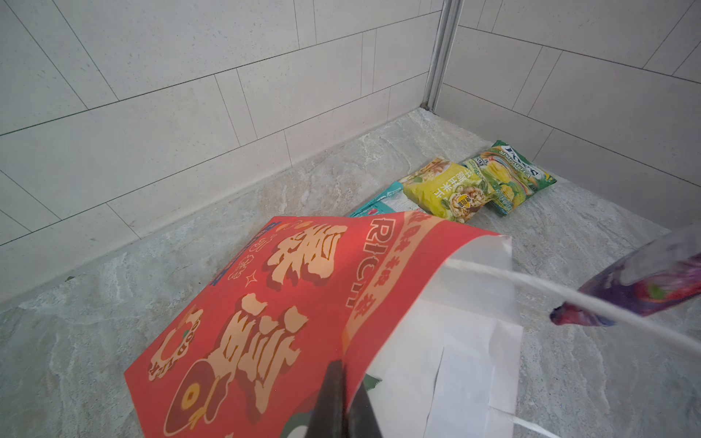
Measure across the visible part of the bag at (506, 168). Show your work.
True span ≈ 13.3 cm
Edges: (490, 147), (528, 197)
Apparent span = √((528 - 490)² + (197 - 147)²) = 63 px
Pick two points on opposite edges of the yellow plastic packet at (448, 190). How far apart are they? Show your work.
True span ≈ 13.9 cm
Edges: (429, 163), (469, 219)
Apparent span = √((469 - 429)² + (219 - 163)²) = 69 px
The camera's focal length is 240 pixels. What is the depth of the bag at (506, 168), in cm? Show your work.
Distance = focal length × true span / apparent span = 240 × 13.3 / 63 = 50.7 cm
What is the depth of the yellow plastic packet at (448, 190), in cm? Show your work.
Distance = focal length × true span / apparent span = 240 × 13.9 / 69 = 48.3 cm
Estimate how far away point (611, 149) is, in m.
0.502
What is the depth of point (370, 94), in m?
0.584
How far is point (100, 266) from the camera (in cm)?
39.7
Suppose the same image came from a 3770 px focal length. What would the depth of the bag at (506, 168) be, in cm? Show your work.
Distance = focal length × true span / apparent span = 3770 × 13.3 / 63 = 795.9 cm
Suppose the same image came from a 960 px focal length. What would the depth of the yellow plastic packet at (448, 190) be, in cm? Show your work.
Distance = focal length × true span / apparent span = 960 × 13.9 / 69 = 193.4 cm
